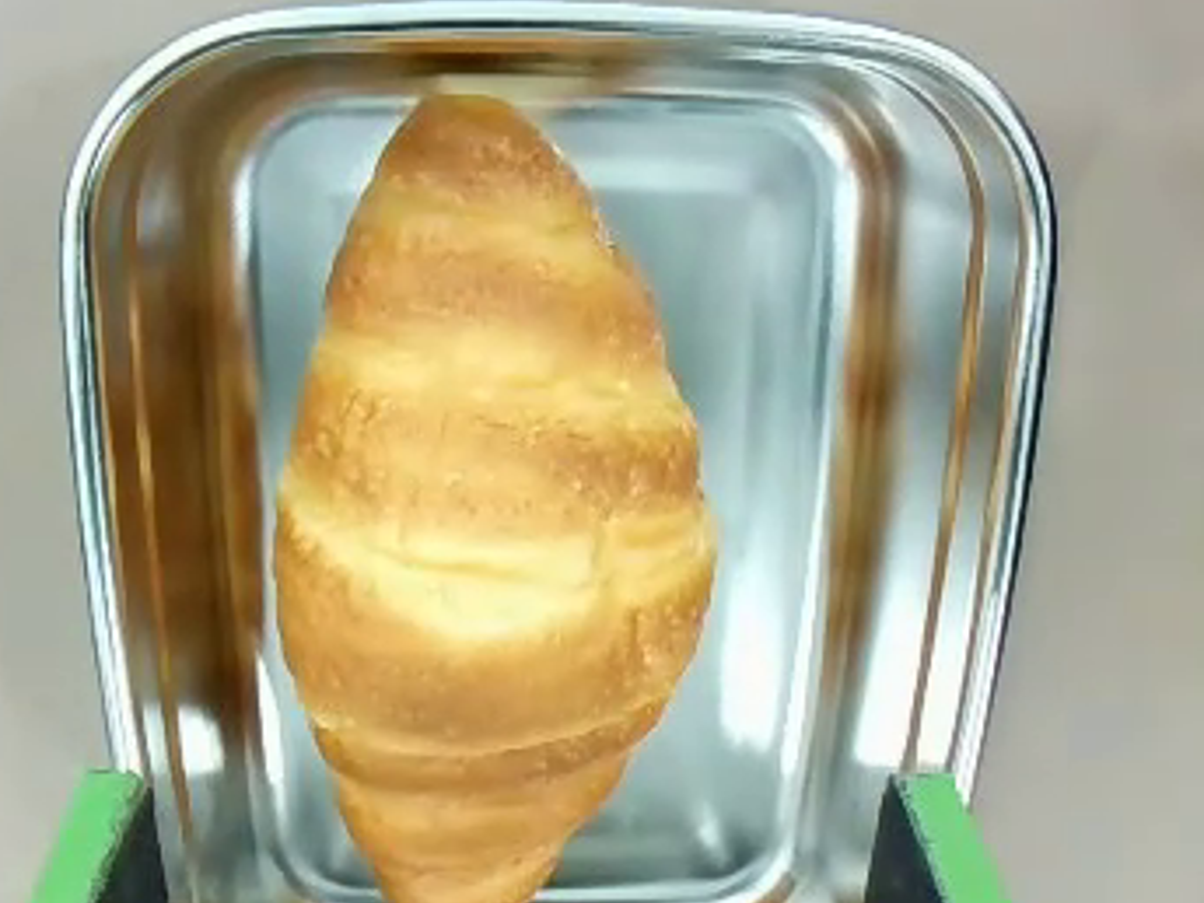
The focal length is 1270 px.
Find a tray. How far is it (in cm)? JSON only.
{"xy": [831, 204], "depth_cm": 20.2}
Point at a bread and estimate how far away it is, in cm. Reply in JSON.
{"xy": [495, 537], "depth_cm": 17.1}
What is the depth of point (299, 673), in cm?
18.7
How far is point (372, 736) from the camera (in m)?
0.183
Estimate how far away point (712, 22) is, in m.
0.145
